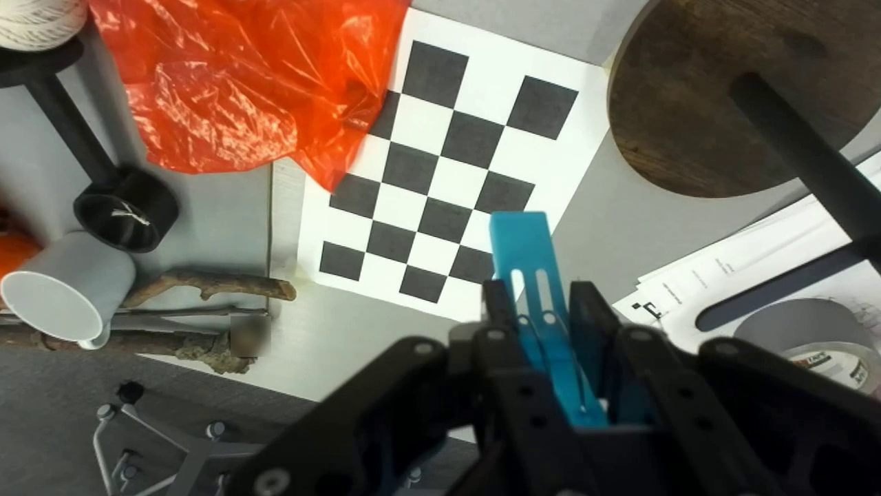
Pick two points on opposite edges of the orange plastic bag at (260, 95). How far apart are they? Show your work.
True span ≈ 18.9 cm
Opposite edges: (128, 95), (384, 95)
Span in the image = 384 - 128 = 256 px
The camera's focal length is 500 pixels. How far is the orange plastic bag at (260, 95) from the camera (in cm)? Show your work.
Depth = focal length * true span / span in the image = 500 * 18.9 / 256 = 36.9 cm
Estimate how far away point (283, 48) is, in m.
0.339
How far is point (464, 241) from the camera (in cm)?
45.1
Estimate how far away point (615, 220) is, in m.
0.416
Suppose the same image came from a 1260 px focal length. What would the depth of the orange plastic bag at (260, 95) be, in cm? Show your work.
Depth = focal length * true span / span in the image = 1260 * 18.9 / 256 = 93.0 cm
